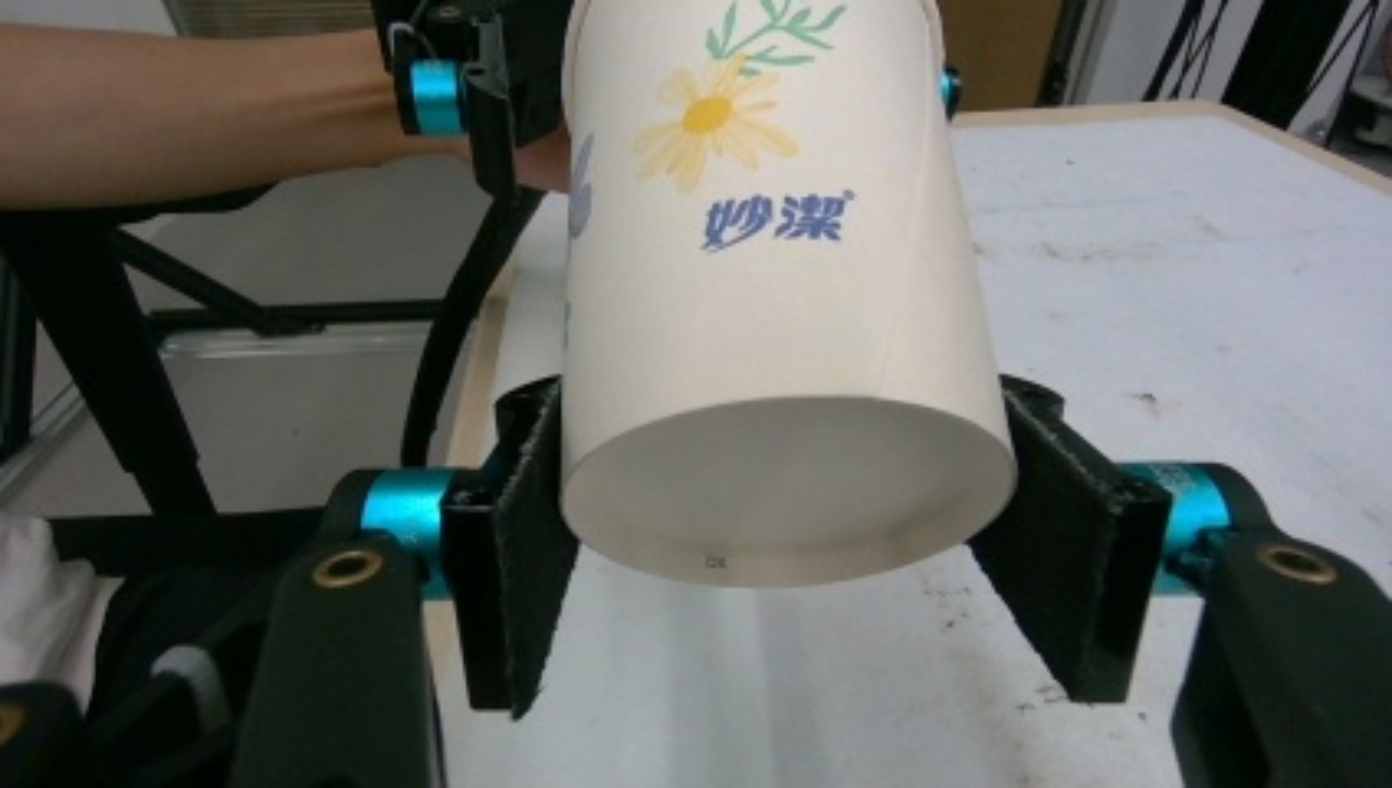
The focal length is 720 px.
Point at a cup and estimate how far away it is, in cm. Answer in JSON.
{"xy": [773, 310], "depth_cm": 6.3}
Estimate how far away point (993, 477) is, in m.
0.076
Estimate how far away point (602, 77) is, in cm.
8.2
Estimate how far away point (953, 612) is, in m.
0.207
